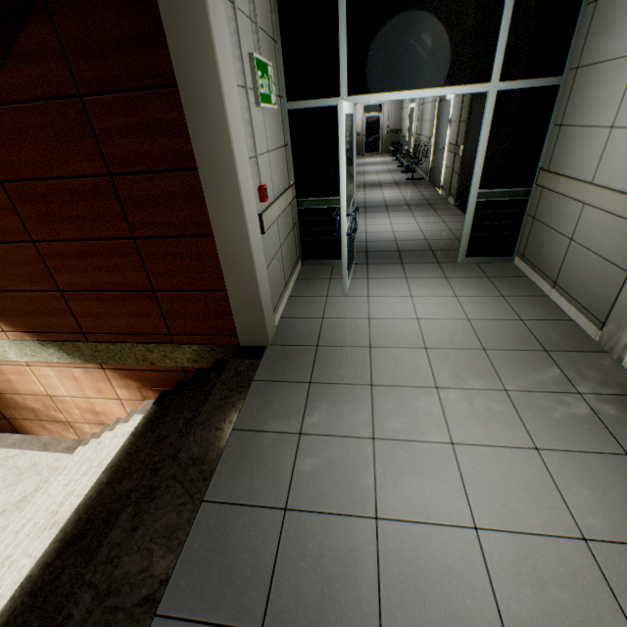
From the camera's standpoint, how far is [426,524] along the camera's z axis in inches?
64.6

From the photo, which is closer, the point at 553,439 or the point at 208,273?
the point at 553,439

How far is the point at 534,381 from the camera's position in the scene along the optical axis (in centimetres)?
243

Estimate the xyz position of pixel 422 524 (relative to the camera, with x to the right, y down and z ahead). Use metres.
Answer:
(0.57, 1.11, 1.64)

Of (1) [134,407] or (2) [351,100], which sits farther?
(1) [134,407]

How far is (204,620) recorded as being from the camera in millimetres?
1382

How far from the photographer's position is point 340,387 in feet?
8.29

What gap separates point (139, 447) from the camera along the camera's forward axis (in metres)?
2.80

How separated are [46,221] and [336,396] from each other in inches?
113

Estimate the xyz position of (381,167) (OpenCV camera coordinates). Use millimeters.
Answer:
(2915, -6271, 13422)

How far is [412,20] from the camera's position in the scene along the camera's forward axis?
3.19m

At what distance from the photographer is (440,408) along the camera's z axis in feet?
7.48

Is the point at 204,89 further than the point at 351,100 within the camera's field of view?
No

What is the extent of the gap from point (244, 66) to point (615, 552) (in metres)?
3.69

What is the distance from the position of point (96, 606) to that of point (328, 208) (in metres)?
4.14

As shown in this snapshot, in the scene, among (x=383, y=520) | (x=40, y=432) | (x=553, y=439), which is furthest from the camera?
(x=40, y=432)

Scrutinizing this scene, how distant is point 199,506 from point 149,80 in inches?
106

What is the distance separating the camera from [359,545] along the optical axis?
5.20ft

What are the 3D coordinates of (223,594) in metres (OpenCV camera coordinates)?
(-0.42, 1.30, 1.46)

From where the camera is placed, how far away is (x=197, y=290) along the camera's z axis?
287cm

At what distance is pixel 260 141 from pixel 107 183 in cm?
131

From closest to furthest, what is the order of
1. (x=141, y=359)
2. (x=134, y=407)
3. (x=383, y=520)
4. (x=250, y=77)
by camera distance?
1. (x=383, y=520)
2. (x=250, y=77)
3. (x=141, y=359)
4. (x=134, y=407)

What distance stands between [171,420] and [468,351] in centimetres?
272
